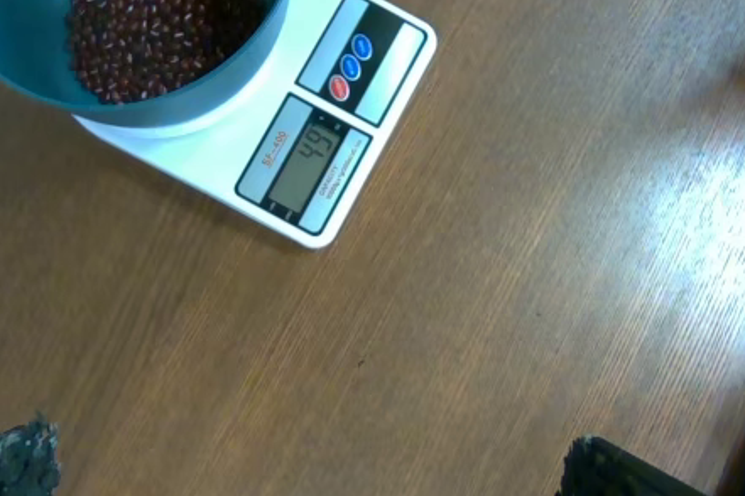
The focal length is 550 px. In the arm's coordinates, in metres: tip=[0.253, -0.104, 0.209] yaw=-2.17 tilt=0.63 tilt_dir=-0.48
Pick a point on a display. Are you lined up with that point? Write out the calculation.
Display: at (315, 149)
Spot straight below the gripper: (350, 393)
Offset right in the picture ≈ -0.019 m
Offset up in the picture ≈ 0.138 m
Picture right, in the arm's axes = (cos(yaw), sin(yaw)) = (cos(-2.17), sin(-2.17)) = (-0.564, -0.826)
Picture up, in the arm's axes = (-sin(yaw), cos(yaw)) = (0.826, -0.564)
Move = offset right · picture right + offset up · picture up = -0.019 · (-0.564, -0.826) + 0.138 · (0.826, -0.564) = (0.125, -0.062) m
Target = tip + move = (0.253, -0.104) + (0.125, -0.062) = (0.378, -0.166) m
Length of the move = √(0.125² + (-0.062)²) = 0.140 m
Lined up (within 0.02 m)? 0.140 ≥ 0.02, so no
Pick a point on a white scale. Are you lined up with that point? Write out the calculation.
White scale: at (277, 154)
Spot straight below the gripper: (350, 393)
Offset right in the picture ≈ -0.040 m
Offset up in the picture ≈ 0.135 m
Picture right, in the arm's axes = (cos(yaw), sin(yaw)) = (cos(-2.17), sin(-2.17)) = (-0.564, -0.826)
Picture up, in the arm's axes = (-sin(yaw), cos(yaw)) = (0.826, -0.564)
Move = offset right · picture right + offset up · picture up = -0.040 · (-0.564, -0.826) + 0.135 · (0.826, -0.564) = (0.134, -0.043) m
Target = tip + move = (0.253, -0.104) + (0.134, -0.043) = (0.387, -0.147) m
Length of the move = √(0.134² + (-0.043)²) = 0.141 m
Lined up (within 0.02 m)? 0.141 ≥ 0.02, so no
